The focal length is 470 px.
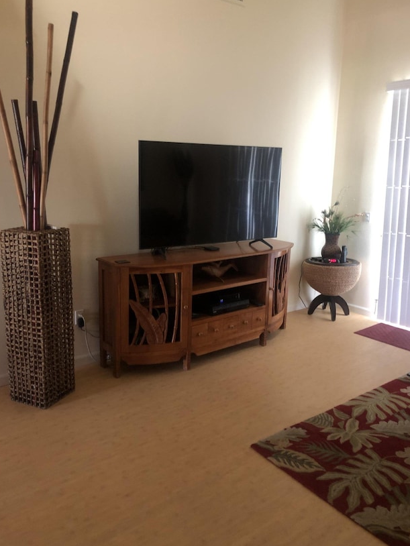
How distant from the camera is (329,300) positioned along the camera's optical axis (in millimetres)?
4273

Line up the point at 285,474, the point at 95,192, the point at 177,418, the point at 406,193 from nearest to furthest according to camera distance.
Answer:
the point at 285,474, the point at 177,418, the point at 95,192, the point at 406,193

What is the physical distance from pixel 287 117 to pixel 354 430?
2696mm

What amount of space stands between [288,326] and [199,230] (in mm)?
1348

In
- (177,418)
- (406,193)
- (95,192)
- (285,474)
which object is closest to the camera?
(285,474)

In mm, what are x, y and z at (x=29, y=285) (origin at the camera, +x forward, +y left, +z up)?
(2469, 916, -64)

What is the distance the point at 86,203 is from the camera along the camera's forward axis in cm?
301

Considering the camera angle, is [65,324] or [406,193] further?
[406,193]

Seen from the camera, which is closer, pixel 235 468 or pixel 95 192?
pixel 235 468

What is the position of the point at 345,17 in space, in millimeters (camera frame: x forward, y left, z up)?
(4351, -1295, 2365)

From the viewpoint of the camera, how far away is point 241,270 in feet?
12.0

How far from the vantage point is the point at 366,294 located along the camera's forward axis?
14.7 feet

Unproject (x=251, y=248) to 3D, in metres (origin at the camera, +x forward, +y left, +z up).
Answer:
(3.53, -0.35, 0.18)

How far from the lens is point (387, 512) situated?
187cm

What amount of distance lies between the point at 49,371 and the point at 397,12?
3.94 meters

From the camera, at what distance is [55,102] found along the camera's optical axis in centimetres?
278

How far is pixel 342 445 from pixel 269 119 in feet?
8.75

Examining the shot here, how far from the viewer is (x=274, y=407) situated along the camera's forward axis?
2667 mm

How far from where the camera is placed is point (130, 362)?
2.98 metres

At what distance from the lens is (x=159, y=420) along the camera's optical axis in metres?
2.52

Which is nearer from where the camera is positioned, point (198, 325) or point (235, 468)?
point (235, 468)

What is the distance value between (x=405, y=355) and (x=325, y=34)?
9.35ft

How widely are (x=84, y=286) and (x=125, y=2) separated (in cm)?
180
